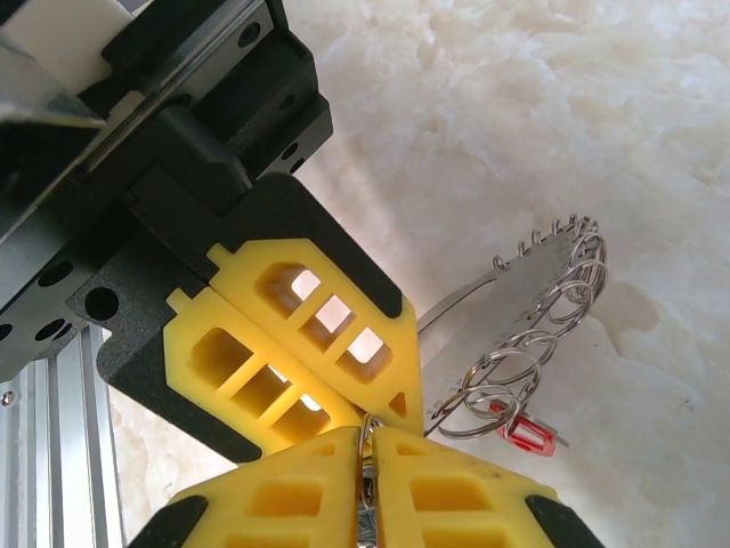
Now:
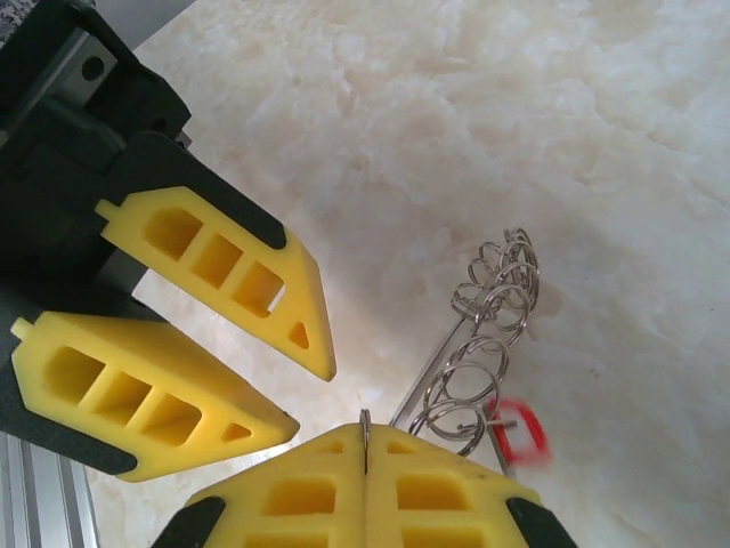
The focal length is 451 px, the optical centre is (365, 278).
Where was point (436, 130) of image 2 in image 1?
[530, 98]
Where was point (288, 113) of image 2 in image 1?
[360, 58]
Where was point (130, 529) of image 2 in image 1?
[151, 480]
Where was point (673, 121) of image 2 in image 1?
out of view
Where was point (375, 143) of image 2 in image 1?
[457, 104]
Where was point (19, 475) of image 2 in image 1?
[46, 404]
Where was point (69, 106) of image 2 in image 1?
moved
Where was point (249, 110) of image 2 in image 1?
[316, 49]
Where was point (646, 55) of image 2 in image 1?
out of view
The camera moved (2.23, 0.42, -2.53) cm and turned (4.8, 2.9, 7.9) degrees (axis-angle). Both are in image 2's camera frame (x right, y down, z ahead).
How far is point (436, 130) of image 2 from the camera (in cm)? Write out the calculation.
Match in image 1: (530, 98)
Lens distortion: small
With the camera's turn undone = (530, 98) rotated by (-4.8, -2.9, -7.9) degrees = (478, 125)
Shift in x = 478 - 436 = 42 px
Pixels from centre = 478 - 365 = 113 px
Depth = (focal length × move right - pixels from centre × move ahead) / shift = (451 × 2.23 - 113 × (-2.53)) / 42 = (1005.73 - (-285.89)) / 42 = 1291.62 / 42 = 30.8 cm
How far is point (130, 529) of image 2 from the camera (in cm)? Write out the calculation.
Match in image 1: (151, 480)
Lens distortion: small
With the camera's turn undone = (151, 480) rotated by (-4.8, -2.9, -7.9) degrees = (147, 565)
Shift in y = 565 - 529 = 36 px
Pixels from centre = 565 - 278 = 287 px
Depth = (focal length × move down - pixels from centre × move ahead) / shift = (451 × 0.42 - 287 × (-2.53)) / 36 = (189.42 - (-726.11)) / 36 = 915.53 / 36 = 25.4 cm
